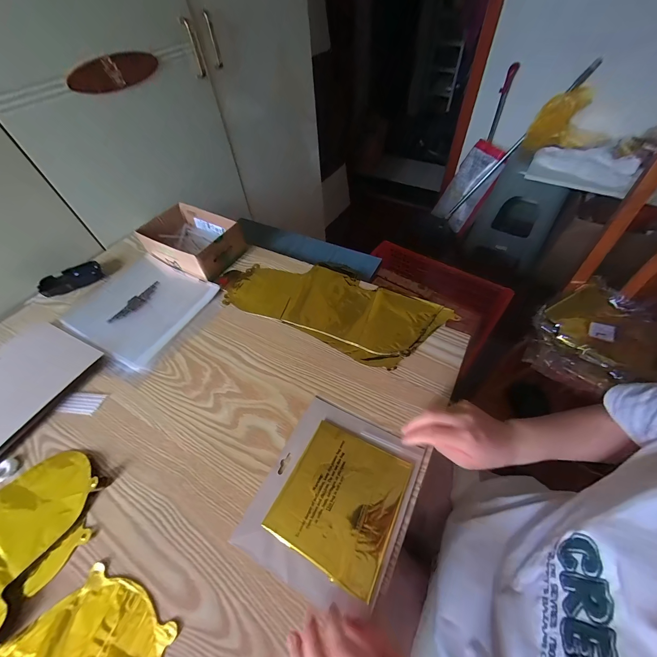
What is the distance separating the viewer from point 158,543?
0.33 meters

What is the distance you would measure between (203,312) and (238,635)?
45.2cm

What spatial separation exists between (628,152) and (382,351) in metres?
2.35

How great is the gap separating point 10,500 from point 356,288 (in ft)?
1.89

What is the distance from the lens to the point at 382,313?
1.652 feet

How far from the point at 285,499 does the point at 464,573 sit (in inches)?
9.96

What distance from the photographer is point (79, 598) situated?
0.996 ft

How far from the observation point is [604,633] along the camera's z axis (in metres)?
0.20

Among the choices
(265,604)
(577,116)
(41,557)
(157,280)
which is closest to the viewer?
(265,604)

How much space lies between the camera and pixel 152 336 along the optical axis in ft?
1.69

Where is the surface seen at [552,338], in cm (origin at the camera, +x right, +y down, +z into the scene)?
(58.7, 2.5, 74.9)

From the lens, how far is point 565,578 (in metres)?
0.23

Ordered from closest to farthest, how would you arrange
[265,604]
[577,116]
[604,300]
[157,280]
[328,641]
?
1. [328,641]
2. [265,604]
3. [157,280]
4. [604,300]
5. [577,116]

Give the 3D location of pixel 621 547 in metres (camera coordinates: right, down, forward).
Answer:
(0.210, 0.157, 0.205)

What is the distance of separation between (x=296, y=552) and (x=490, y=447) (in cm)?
24.2

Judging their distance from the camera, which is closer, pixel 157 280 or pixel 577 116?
pixel 157 280

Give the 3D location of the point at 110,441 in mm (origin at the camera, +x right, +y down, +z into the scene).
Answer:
(-307, 160, 404)

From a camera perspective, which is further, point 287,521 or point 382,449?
point 382,449

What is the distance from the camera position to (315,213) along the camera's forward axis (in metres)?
1.74

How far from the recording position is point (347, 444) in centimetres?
37.6

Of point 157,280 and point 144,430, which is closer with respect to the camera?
point 144,430

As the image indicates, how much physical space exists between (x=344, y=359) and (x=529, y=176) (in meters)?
1.73

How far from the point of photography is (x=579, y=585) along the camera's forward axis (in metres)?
0.23
